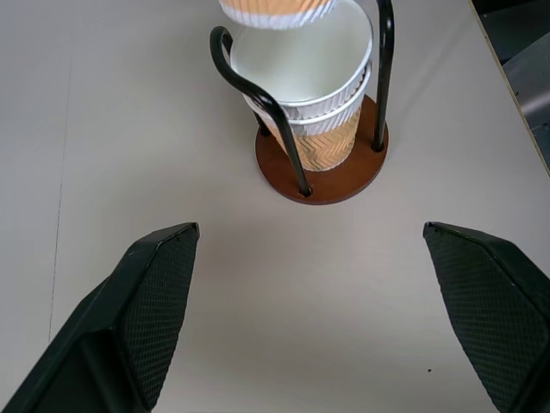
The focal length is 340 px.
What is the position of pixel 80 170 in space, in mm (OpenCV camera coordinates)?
(-186, -35, 323)

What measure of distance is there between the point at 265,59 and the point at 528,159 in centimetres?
20.2

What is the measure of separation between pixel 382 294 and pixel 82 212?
267 millimetres

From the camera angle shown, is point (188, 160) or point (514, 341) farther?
point (188, 160)

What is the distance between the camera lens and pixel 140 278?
0.067 m

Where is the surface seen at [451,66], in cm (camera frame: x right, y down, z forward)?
(14.2, -11.2, 27.0)

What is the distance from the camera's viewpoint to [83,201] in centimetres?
31.2

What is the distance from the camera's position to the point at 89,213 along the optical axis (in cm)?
30.7

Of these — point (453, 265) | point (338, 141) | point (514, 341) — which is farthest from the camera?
point (338, 141)

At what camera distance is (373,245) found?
0.245 metres

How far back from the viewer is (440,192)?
245mm

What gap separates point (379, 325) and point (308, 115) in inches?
5.84

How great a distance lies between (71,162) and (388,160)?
0.293 m

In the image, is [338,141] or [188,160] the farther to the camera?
[188,160]

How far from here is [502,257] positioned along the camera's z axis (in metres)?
0.072

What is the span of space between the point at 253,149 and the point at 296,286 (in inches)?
4.65

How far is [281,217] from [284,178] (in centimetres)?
3.0

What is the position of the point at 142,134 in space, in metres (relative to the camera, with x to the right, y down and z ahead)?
(-0.123, -0.068, 0.317)

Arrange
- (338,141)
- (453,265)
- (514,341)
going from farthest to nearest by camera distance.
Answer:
(338,141) → (453,265) → (514,341)

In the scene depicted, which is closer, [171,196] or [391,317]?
[391,317]

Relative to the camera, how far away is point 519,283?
0.065 metres

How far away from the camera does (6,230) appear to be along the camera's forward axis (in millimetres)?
321

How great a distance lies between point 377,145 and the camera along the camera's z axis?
24.6 cm
